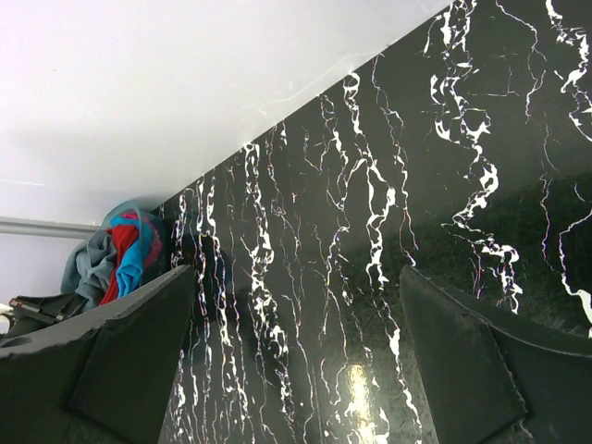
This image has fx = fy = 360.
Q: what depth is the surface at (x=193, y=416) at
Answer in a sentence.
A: Relative to the camera, the surface at (x=193, y=416) sits at a depth of 25.6 inches.
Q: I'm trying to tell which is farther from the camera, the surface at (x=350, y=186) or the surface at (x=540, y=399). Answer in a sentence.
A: Between the surface at (x=350, y=186) and the surface at (x=540, y=399), the one lying at greater depth is the surface at (x=350, y=186).
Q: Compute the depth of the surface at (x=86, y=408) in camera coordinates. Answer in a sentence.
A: Relative to the camera, the surface at (x=86, y=408) sits at a depth of 3.0 inches.
